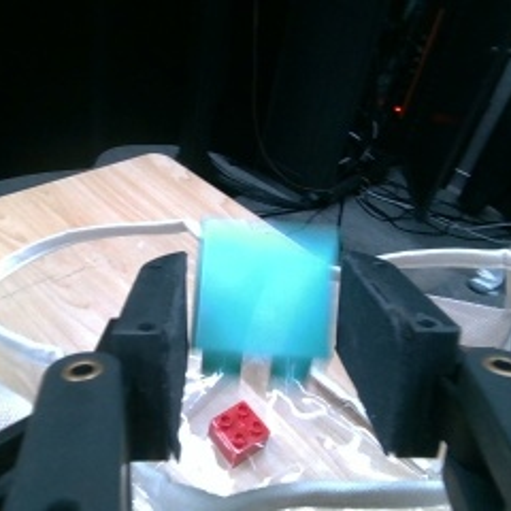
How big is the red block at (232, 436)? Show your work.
Actual size: about 3.9 cm
Edges: (215, 448), (261, 417)
Apparent size = sqrt((261 - 215)^2 + (448 - 417)^2) = 55 px
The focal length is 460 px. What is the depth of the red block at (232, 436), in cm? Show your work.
Depth = focal length * actual size / apparent size = 460 * 3.9 / 55 = 32.6 cm
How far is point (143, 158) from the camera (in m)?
0.647
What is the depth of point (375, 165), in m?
2.008
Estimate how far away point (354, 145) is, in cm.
186.0
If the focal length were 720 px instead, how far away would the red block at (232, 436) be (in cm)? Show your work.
Depth = focal length * actual size / apparent size = 720 * 3.9 / 55 = 51.1 cm
